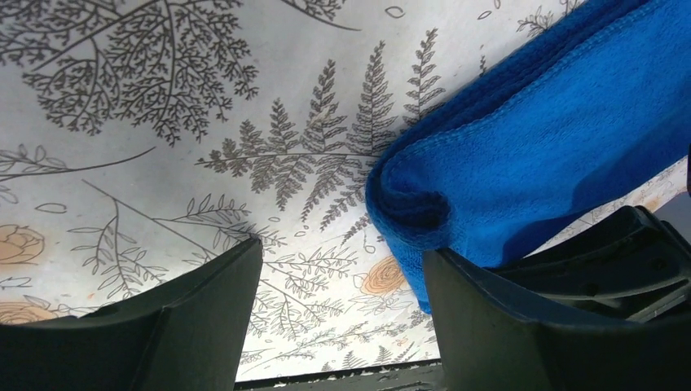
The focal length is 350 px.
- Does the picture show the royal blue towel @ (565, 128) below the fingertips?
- No.
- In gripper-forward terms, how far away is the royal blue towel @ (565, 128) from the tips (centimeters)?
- 5.3 centimetres.
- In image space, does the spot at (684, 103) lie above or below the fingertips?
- Above.
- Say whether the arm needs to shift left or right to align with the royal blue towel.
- Right.
